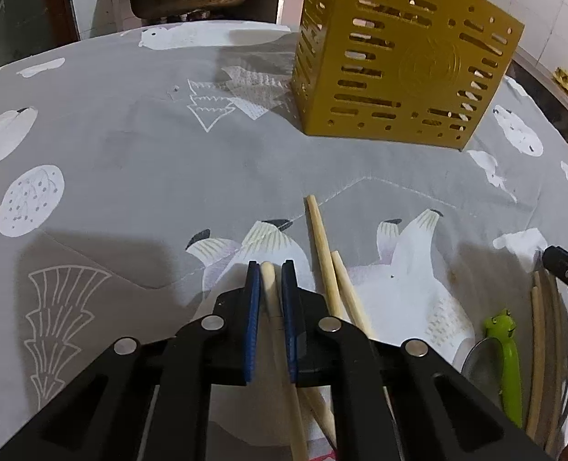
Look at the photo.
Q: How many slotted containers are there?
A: There is one slotted container.
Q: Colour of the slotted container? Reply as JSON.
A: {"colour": "mustard yellow"}
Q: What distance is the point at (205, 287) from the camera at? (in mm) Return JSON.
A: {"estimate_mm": 124}
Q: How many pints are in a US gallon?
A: There are 8 US pints in a US gallon.
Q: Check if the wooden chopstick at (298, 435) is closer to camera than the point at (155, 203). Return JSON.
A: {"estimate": true}
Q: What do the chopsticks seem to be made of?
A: Wood or bamboo
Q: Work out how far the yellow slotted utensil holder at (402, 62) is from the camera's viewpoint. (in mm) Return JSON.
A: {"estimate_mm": 139}
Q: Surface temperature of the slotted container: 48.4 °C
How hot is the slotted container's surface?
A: The slotted container's surface is at 48.4 °C.
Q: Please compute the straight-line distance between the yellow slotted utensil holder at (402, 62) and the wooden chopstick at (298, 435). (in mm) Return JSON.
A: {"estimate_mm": 204}
